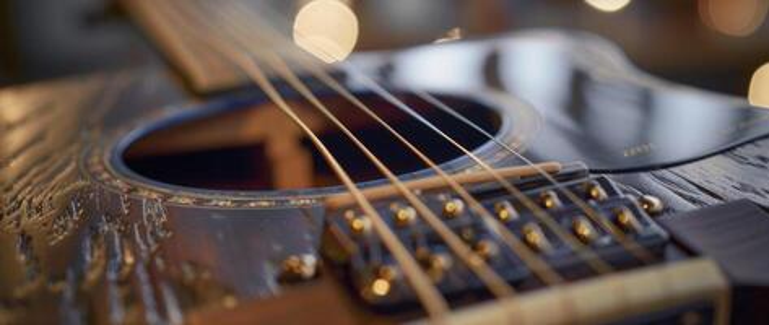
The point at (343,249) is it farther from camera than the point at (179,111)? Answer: no
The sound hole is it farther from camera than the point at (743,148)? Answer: yes
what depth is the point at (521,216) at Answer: 6.5 inches
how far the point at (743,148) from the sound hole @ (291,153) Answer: 4.6 inches
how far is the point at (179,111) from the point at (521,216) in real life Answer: 5.3 inches
